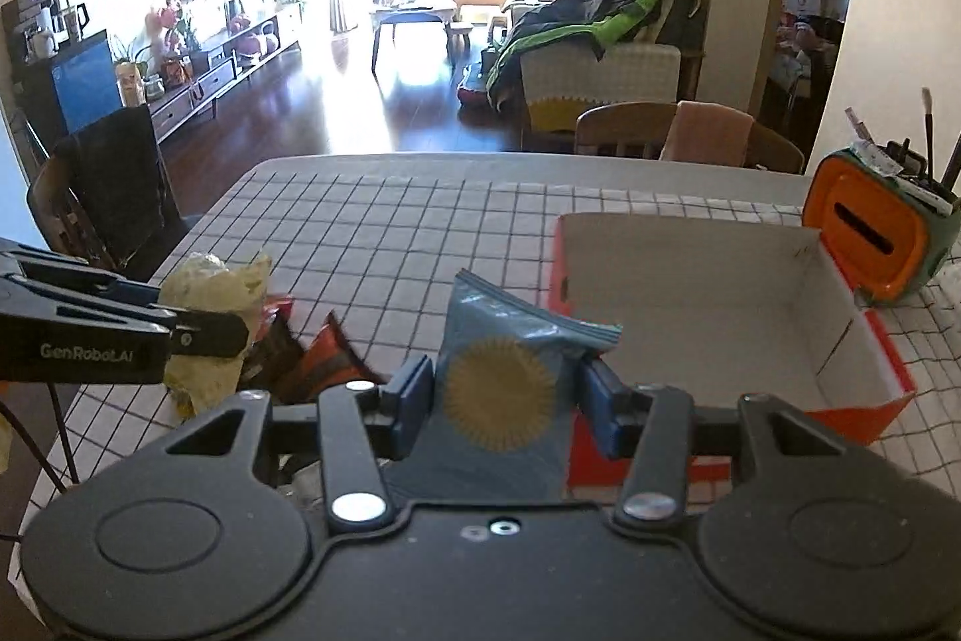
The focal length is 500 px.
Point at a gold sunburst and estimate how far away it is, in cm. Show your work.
Pixel: (501, 389)
Endpoints: (462, 351), (535, 438)
Span in the image = √((535 - 462)² + (438 - 351)²) = 114 px
Actual span ≈ 3.1 cm
Distance = focal length · actual span / span in the image = 500 · 3.1 / 114 = 13.6 cm
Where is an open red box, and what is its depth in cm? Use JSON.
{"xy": [710, 303], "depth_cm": 47.8}
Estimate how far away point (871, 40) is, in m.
0.865
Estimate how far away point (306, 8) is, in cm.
380.4
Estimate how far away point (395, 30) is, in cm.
356.8
